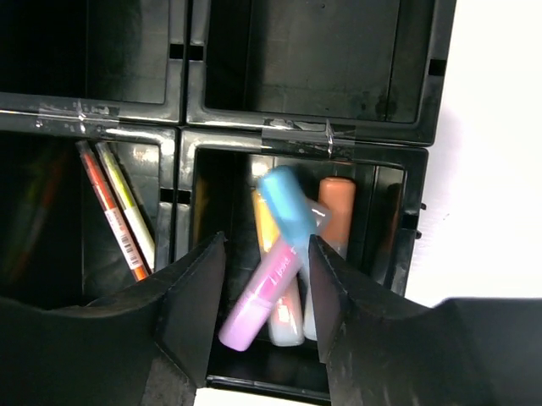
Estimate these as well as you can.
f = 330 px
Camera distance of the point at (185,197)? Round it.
approximately 7 in
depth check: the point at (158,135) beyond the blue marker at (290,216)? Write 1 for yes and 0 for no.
0
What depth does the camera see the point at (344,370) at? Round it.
approximately 3 in
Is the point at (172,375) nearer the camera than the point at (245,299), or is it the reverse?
the point at (172,375)
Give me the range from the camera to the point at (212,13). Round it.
approximately 6 in
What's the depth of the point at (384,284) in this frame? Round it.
approximately 7 in
